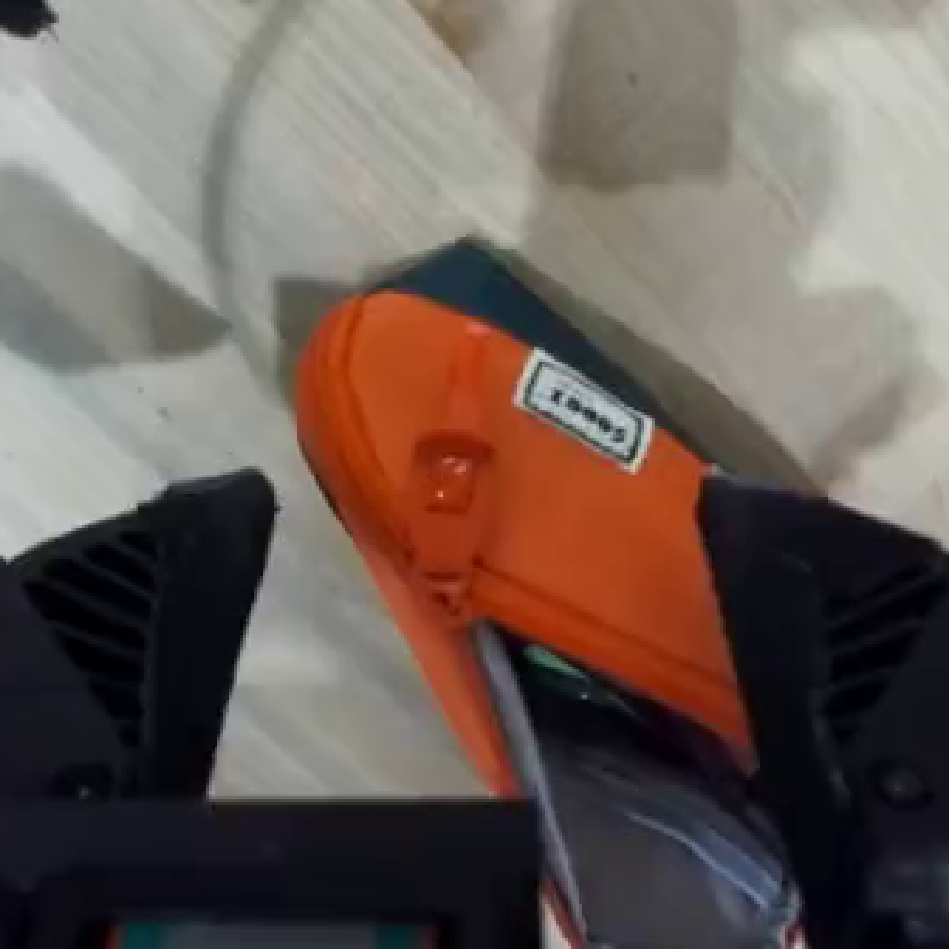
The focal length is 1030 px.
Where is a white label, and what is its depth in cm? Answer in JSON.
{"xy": [557, 394], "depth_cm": 26.1}
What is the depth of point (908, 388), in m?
0.298
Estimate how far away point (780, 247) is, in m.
0.284
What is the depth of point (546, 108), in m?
0.274
